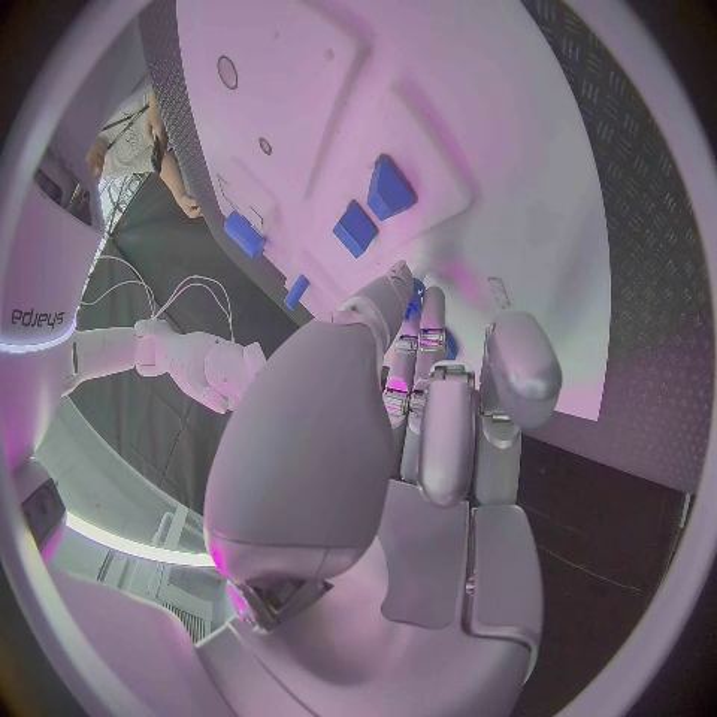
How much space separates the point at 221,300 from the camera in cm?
95.7

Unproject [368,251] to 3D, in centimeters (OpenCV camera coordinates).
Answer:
(0.5, -6.6, 14.5)

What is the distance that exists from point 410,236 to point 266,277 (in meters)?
0.453

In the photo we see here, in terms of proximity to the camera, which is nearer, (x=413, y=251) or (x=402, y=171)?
(x=402, y=171)

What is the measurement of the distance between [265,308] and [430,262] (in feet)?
3.428

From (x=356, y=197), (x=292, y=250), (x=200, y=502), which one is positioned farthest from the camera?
(x=200, y=502)

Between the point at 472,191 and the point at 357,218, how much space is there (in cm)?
6.8

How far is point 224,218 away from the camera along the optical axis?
1.076 ft

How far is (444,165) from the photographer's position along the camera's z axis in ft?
0.223

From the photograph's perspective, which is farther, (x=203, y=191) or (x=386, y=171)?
(x=203, y=191)

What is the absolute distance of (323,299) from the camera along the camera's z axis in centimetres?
27.9

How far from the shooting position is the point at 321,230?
0.161m

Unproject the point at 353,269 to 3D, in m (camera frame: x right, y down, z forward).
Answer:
(-0.007, -0.067, 0.179)

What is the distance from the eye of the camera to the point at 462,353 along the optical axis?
0.551 ft

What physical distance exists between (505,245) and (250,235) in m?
0.302

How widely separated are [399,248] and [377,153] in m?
0.054

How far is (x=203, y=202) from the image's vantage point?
32.9cm

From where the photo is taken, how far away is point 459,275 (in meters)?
0.111

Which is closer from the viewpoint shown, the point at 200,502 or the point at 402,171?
the point at 402,171

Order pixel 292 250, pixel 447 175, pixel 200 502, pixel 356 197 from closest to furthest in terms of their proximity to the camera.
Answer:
pixel 447 175 < pixel 356 197 < pixel 292 250 < pixel 200 502

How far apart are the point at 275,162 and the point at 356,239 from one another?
0.297 ft

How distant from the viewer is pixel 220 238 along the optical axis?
1.631 ft

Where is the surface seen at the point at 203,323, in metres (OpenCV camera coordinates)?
(-0.908, -0.169, 0.951)
